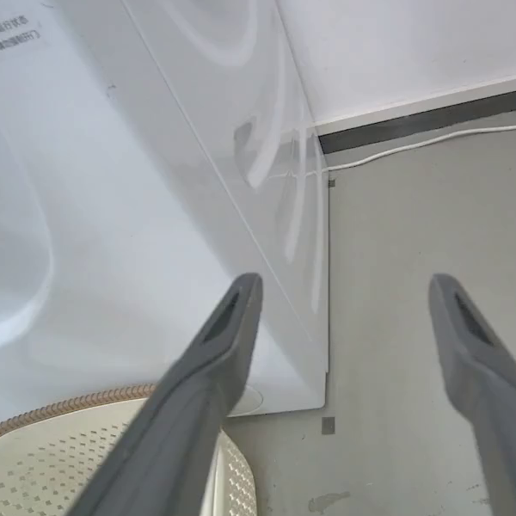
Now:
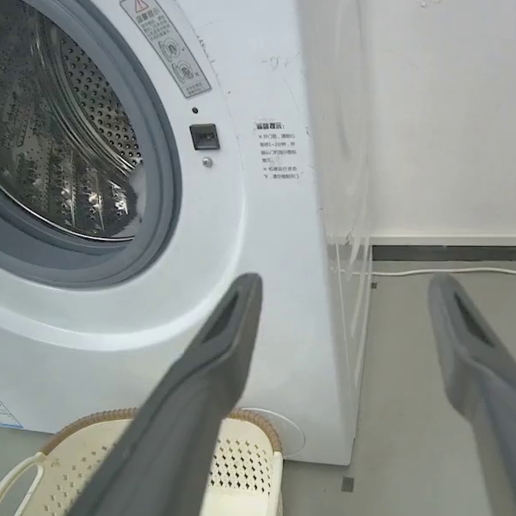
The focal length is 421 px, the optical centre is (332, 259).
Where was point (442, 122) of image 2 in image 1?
out of view
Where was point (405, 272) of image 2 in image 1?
[366, 158]
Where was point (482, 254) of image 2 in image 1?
[450, 116]
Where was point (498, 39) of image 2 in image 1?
out of view
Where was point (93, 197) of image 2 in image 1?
out of view
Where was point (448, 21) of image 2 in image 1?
out of view
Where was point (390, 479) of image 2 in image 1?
[375, 411]
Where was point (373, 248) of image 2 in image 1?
[319, 140]
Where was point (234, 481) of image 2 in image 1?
hidden
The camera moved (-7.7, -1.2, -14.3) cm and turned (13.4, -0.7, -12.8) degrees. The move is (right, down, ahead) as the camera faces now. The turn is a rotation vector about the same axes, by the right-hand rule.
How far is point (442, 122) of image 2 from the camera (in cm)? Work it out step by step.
Match in image 1: out of view, so can't triangulate
Estimated depth ≈ 81.1 cm
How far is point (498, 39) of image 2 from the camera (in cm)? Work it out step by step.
Match in image 1: out of view, so can't triangulate
Estimated depth ≈ 72.4 cm
